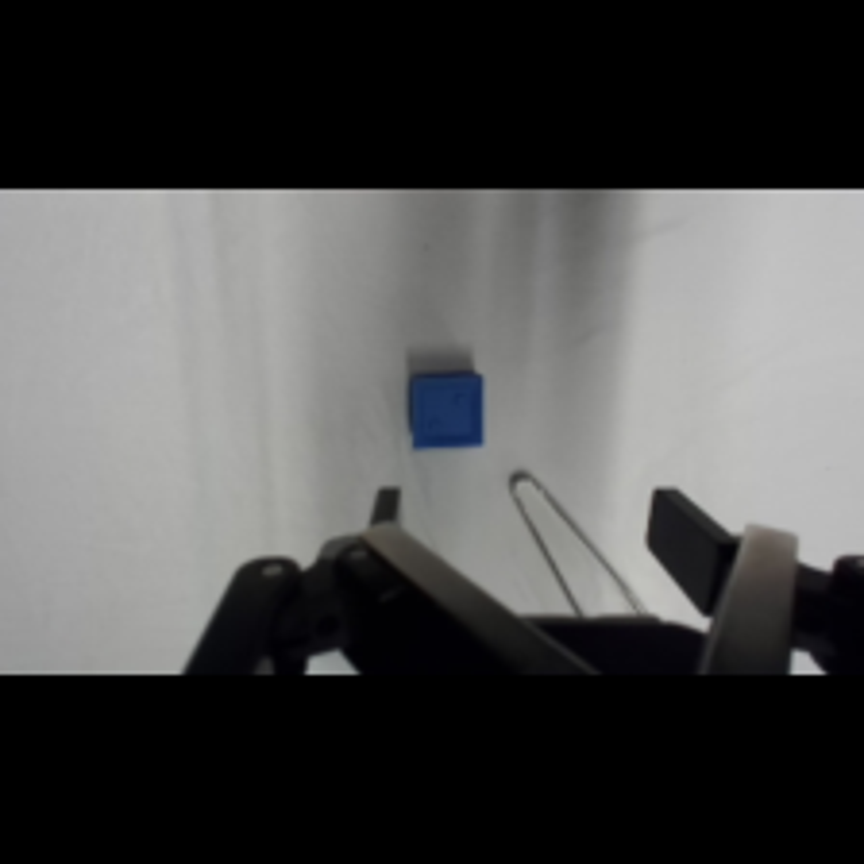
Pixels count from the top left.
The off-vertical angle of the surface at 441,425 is 87 deg.
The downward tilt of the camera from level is 79 deg.
